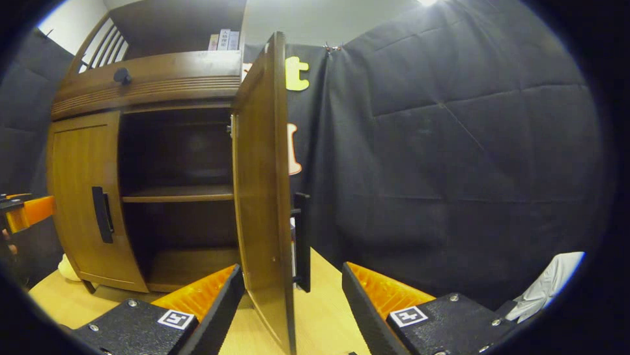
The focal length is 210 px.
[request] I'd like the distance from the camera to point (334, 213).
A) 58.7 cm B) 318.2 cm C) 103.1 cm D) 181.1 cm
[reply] C)
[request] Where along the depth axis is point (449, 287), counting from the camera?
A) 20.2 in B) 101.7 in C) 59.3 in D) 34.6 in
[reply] A)
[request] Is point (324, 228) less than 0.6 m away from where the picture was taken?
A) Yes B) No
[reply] B)
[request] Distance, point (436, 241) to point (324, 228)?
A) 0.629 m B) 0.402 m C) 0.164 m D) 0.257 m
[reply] A)
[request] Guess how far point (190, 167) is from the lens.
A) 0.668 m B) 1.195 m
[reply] A)
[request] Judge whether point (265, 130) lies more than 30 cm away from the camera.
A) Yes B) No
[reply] B)
